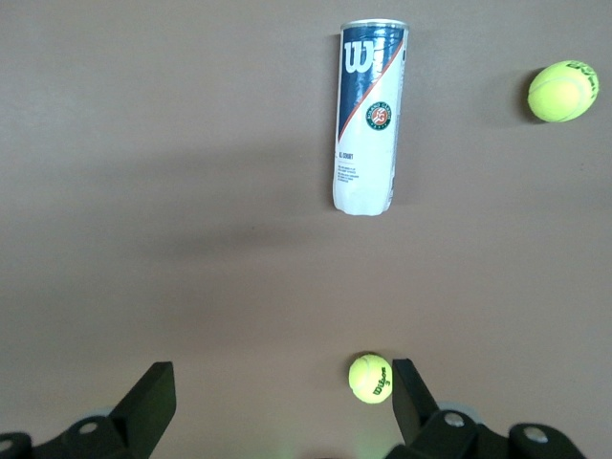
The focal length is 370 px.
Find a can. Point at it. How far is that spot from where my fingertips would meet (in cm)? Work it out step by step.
Where the fingertips would meet: pixel (283, 365), depth ≈ 16.4 cm
Can: pixel (373, 43), depth ≈ 38.0 cm
Forward = object depth - fingertip depth = 38.0 - 16.4 = 21.6 cm
Right of the fingertips ≈ 7.8 cm
Down from the fingertips ≈ -25.4 cm
Total distance = √(forward² + right² + down²) = √(21.6² + 7.8² + (-25.4)²) = 34.2 cm
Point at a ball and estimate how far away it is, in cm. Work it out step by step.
Position in the image: (564, 90)
Opposite edges: (543, 71), (583, 111)
Span in the image = √((583 - 543)² + (111 - 71)²) = 57 px
True span ≈ 6.5 cm
Distance from the camera = focal length × true span / span in the image = 370 × 6.5 / 57 = 42.2 cm
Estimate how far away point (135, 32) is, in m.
0.44
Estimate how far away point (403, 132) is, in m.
0.48
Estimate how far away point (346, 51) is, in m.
0.40
